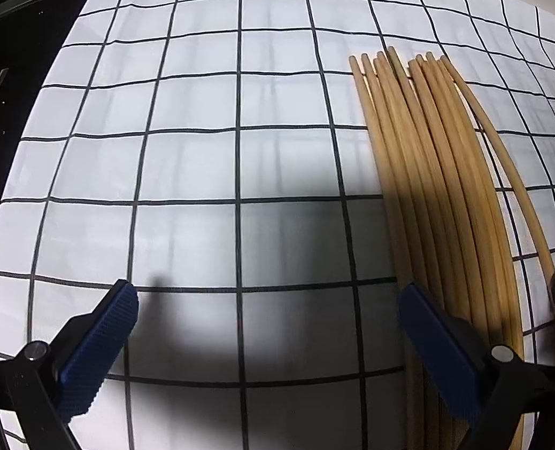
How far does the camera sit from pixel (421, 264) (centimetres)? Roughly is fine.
14 cm
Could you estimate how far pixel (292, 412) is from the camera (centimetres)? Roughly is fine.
11 cm
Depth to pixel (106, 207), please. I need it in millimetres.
139 mm
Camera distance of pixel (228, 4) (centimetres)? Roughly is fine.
19 cm
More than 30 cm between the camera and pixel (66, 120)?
nope
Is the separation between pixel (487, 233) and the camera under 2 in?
nope
